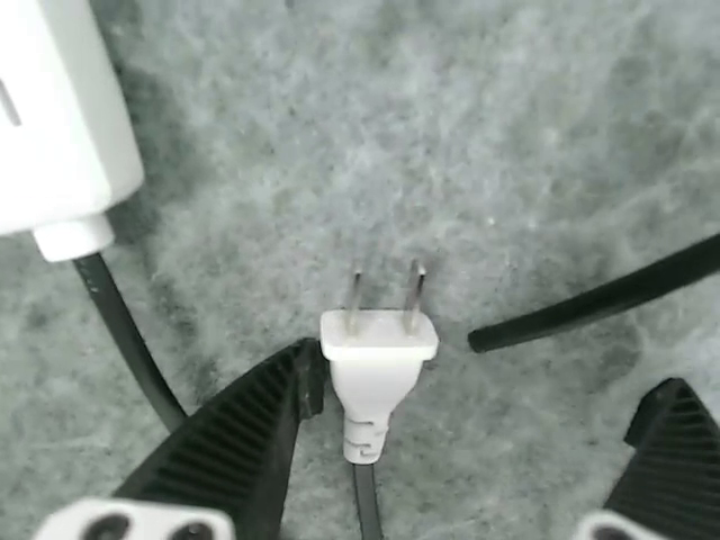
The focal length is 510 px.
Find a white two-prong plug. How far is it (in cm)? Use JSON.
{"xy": [376, 349], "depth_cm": 10.8}
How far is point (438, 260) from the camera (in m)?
0.111
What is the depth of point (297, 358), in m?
0.109
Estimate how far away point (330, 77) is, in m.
0.095
